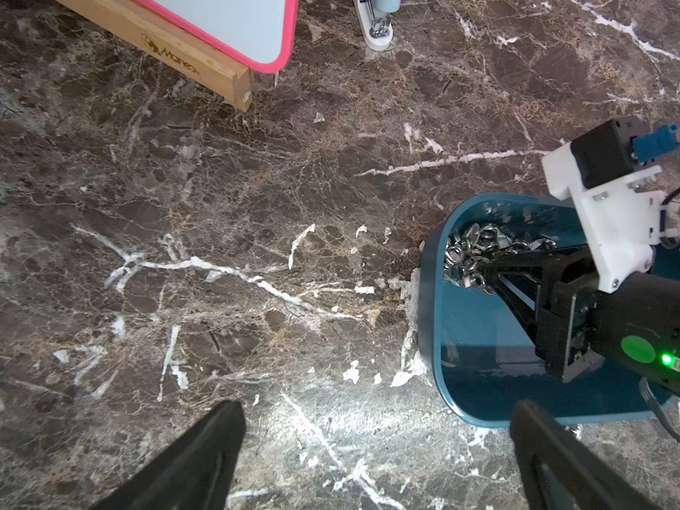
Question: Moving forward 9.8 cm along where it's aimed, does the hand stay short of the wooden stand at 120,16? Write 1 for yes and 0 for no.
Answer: 1

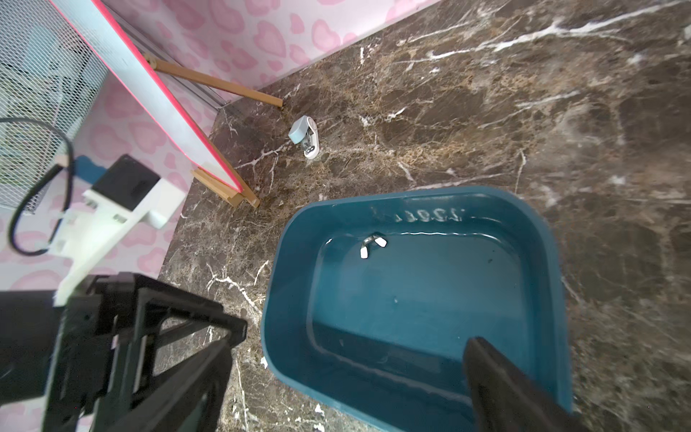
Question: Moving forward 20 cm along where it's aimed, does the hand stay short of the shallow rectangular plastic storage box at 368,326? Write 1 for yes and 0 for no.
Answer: 0

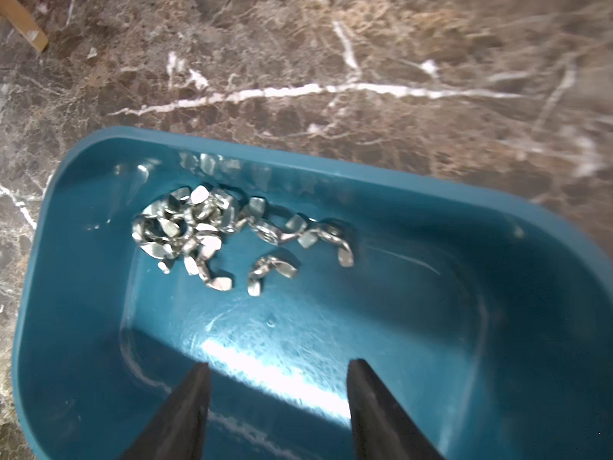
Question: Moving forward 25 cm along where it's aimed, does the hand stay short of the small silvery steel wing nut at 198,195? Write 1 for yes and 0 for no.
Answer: 0

